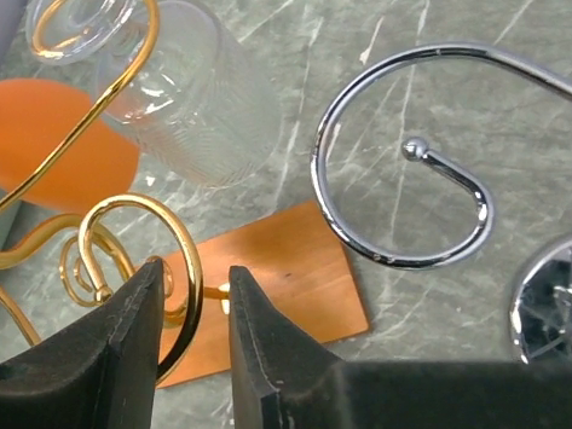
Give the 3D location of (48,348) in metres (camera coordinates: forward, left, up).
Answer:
(0.081, 0.039, -0.022)

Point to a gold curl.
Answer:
[177, 237]

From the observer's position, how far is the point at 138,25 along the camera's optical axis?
0.592 feet

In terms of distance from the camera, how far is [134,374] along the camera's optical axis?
3.53 inches

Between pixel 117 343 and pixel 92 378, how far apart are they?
0.050 ft

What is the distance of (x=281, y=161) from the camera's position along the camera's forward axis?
50.9 cm

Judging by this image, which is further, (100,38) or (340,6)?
(340,6)

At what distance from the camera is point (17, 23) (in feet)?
2.367

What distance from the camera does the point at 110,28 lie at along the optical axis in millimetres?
176

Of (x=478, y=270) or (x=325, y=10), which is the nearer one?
(x=478, y=270)

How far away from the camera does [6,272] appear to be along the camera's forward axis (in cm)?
59.9

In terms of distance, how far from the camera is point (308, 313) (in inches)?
17.71

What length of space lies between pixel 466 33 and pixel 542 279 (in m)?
0.220

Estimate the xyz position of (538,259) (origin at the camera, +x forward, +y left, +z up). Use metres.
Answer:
(0.407, -0.180, -0.032)

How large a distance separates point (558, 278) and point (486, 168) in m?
0.100

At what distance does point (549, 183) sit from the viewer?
1.413 feet

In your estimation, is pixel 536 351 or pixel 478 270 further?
pixel 478 270

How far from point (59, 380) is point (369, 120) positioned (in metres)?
0.450
